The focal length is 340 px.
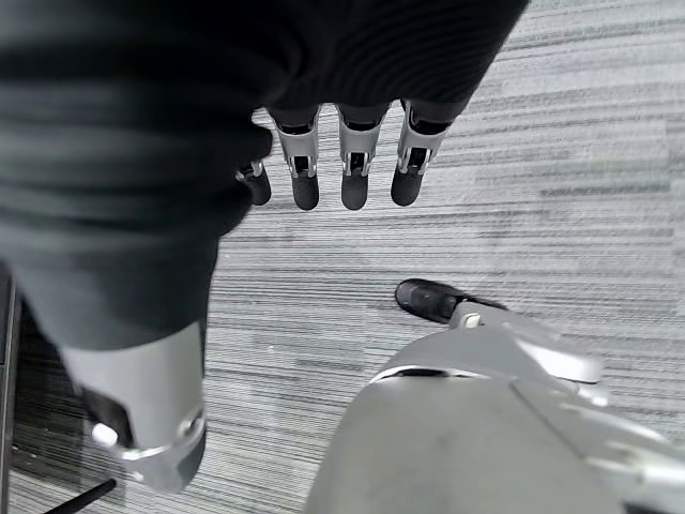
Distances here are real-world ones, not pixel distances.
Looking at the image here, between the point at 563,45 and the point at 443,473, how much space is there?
70.2 centimetres

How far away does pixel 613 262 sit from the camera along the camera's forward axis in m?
0.501

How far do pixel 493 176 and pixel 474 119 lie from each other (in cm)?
10.5

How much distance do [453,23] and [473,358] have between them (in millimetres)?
161

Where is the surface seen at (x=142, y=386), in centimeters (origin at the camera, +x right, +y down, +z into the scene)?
(-3.7, 2.2, 6.8)

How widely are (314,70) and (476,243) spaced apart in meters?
0.545

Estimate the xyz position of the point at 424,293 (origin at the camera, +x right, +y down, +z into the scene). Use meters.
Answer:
(0.158, 0.032, 0.544)

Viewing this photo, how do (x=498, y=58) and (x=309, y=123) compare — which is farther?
(x=498, y=58)

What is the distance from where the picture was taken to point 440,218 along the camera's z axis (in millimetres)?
577

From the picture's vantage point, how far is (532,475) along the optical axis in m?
0.098

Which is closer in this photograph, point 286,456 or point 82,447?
point 286,456

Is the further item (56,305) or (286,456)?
(286,456)

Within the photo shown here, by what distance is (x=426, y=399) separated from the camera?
0.143m

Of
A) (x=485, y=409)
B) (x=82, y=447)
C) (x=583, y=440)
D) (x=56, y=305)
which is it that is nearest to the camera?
(x=56, y=305)

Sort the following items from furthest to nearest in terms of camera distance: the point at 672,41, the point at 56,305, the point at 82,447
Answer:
the point at 82,447
the point at 672,41
the point at 56,305

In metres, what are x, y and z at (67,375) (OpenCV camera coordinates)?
(-0.631, 0.247, 0.822)

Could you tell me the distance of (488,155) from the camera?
1.838 ft

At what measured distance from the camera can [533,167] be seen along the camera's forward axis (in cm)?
53.9

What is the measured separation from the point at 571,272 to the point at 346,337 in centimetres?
37.3

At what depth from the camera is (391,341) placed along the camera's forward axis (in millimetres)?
594

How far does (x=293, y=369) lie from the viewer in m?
0.653

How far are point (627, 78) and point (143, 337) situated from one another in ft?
2.414

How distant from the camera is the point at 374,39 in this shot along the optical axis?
0.215 feet
